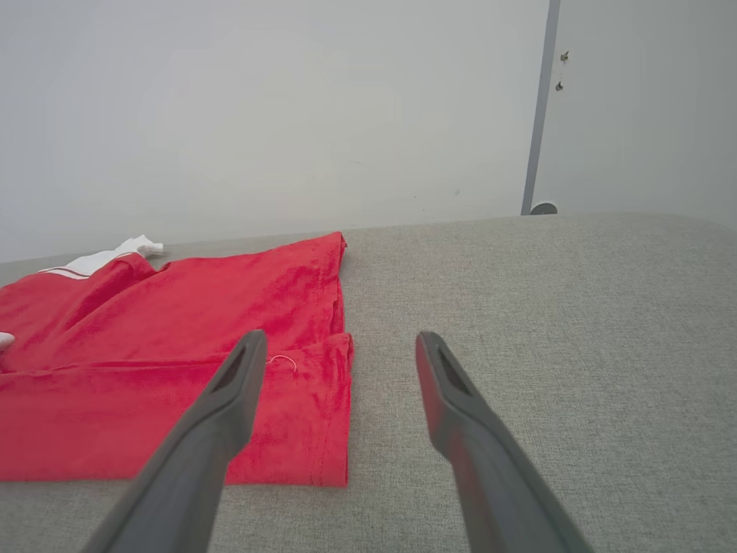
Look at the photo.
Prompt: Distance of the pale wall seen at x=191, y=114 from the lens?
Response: approximately 55.2 cm

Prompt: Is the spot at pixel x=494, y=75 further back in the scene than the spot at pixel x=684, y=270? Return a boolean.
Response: true

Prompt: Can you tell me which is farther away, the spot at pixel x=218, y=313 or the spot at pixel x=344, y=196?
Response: the spot at pixel x=344, y=196

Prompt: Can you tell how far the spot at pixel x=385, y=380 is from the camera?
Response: approximately 24.8 cm

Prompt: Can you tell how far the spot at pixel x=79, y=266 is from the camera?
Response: approximately 41.8 cm

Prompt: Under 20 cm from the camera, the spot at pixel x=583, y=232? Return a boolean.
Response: false

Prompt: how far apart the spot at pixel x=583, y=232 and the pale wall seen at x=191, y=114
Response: approximately 54.3 cm

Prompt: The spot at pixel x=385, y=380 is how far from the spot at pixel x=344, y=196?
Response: approximately 42.6 cm

